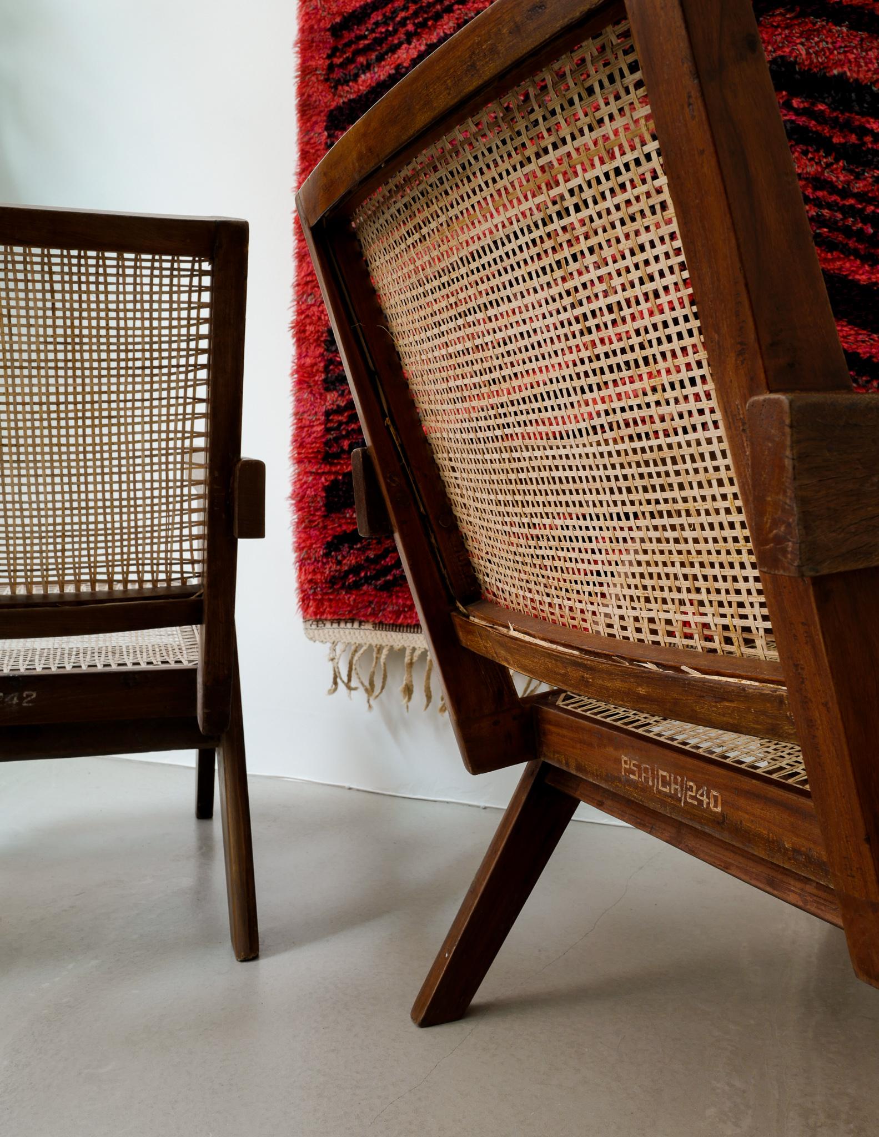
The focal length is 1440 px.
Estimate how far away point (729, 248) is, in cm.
97.7
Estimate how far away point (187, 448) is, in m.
1.62
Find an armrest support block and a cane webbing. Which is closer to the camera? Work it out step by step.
Armrest support block: at (368, 496), depth ≈ 137.7 cm
Cane webbing: at (567, 364), depth ≈ 112.5 cm
Depths: 112.5 < 137.7
Closer: cane webbing
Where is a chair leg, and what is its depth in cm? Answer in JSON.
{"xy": [238, 834], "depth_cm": 166.5}
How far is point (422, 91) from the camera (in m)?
1.13
